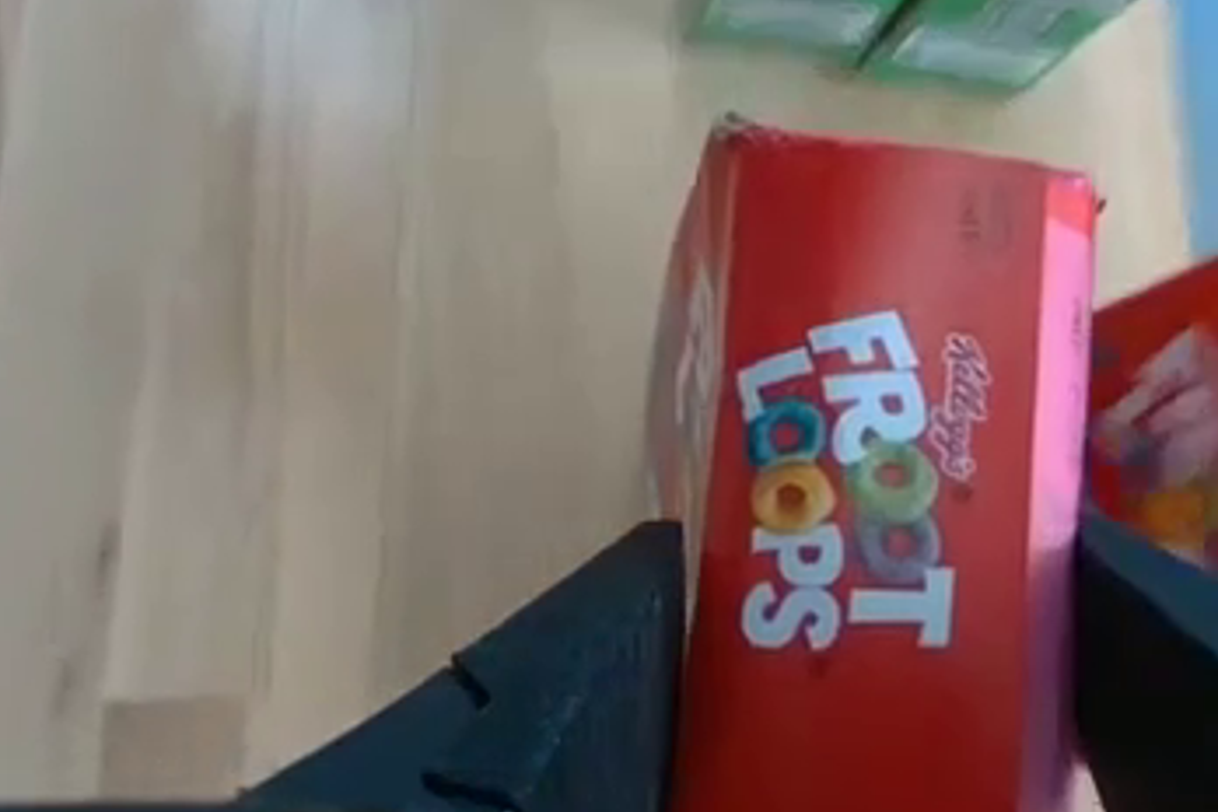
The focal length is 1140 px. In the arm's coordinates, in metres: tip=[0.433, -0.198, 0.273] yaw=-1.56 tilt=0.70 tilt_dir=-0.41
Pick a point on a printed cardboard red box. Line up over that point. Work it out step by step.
Printed cardboard red box: pixel (883, 596)
Spot straight below the gripper: (888, 561)
Gap right in the picture ~ -0.007 m
Gap up in the picture ~ -0.004 m
Picture right, in the arm's axes = (cos(yaw), sin(yaw)) = (cos(-1.56), sin(-1.56)) = (0.011, -1.000)
Picture up, in the arm's axes = (-sin(yaw), cos(yaw)) = (1.000, 0.011)
Move = gap right * picture right + gap up * picture up = -0.007 * (0.011, -1.000) + (-0.004) * (1.000, 0.011) = (-0.004, 0.007) m
Target = tip + move = (0.433, -0.198) + (-0.004, 0.007) = (0.429, -0.191) m
Distance to move = sqrt((-0.004)**2 + 0.007**2) = 0.008 m
Lined up before the move (within 0.02 m)? 0.008 < 0.02, so yes
